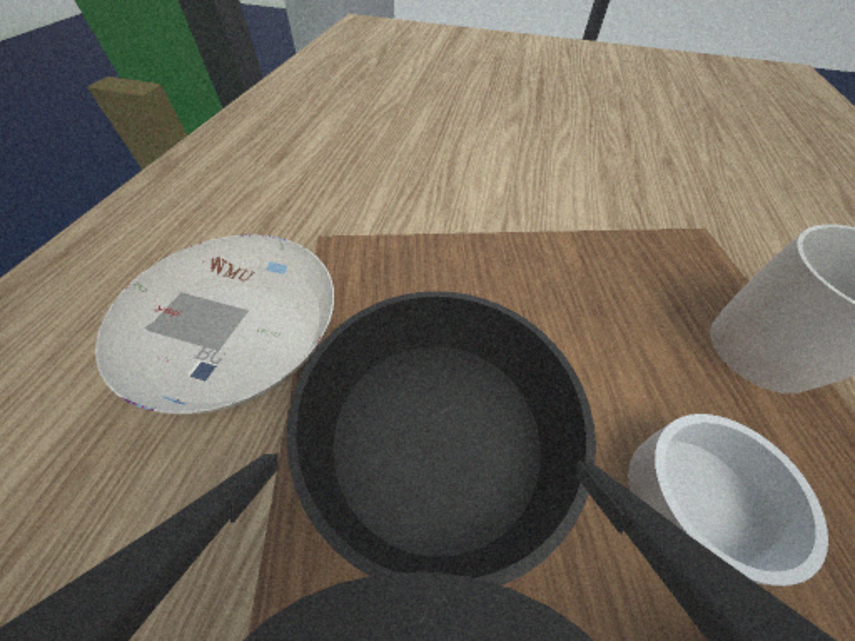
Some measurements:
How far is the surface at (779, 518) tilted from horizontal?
87 degrees.
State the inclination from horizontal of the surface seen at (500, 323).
84 degrees.
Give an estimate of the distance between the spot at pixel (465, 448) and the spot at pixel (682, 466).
12.3cm.
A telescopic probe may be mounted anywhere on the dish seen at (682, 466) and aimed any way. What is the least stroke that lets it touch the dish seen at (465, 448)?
3.6cm.
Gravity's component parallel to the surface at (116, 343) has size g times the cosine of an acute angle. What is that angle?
31 degrees.
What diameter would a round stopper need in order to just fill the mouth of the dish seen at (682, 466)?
6.4cm.
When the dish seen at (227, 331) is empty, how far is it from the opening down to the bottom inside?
2.0cm.
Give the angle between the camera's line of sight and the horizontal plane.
54 degrees.
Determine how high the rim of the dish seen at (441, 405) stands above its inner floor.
4.2cm.
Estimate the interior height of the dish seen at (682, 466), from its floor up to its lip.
2.8cm.
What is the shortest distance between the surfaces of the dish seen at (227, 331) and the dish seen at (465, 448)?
1.7cm.
